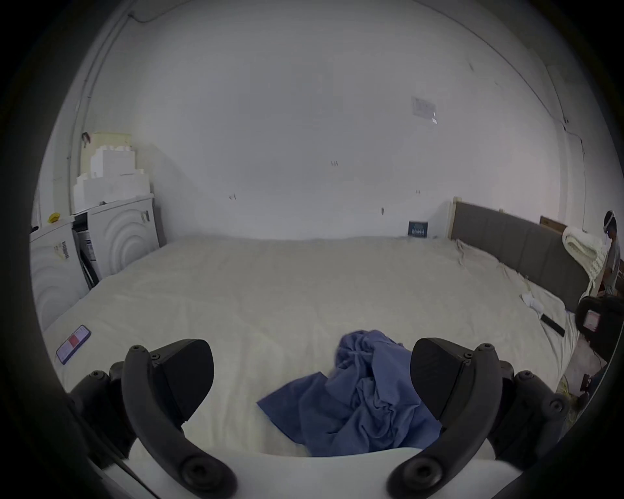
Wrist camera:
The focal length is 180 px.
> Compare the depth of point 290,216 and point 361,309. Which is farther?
Point 290,216 is farther.
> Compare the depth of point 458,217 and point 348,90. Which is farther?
Point 458,217 is farther.
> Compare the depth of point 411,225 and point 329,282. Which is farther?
Point 411,225 is farther.
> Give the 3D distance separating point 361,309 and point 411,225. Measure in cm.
That's roughly 98.4 cm.
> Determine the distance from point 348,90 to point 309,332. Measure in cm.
Roughly 131.8 cm.
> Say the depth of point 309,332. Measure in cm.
Roughly 39.7 cm from the viewpoint.
